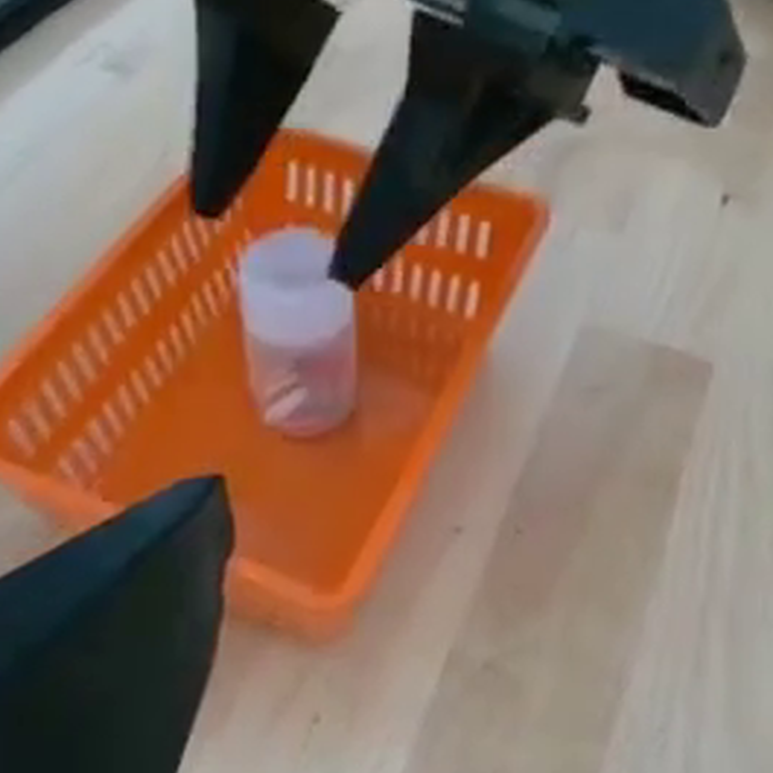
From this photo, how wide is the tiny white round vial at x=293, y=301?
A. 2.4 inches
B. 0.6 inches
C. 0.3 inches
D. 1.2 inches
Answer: D
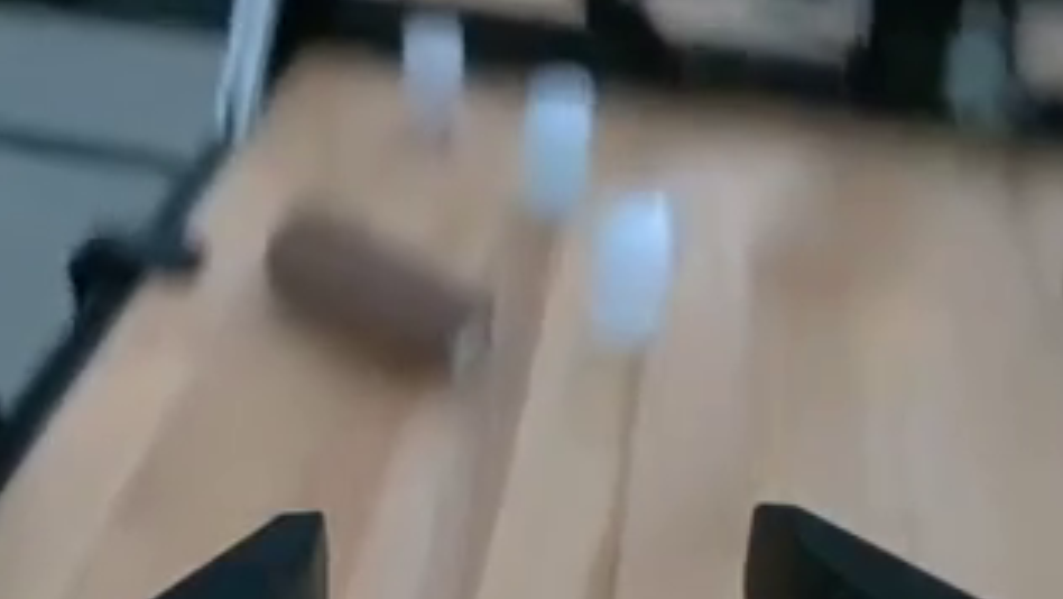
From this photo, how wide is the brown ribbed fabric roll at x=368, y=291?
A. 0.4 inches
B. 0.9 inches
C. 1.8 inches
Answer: C
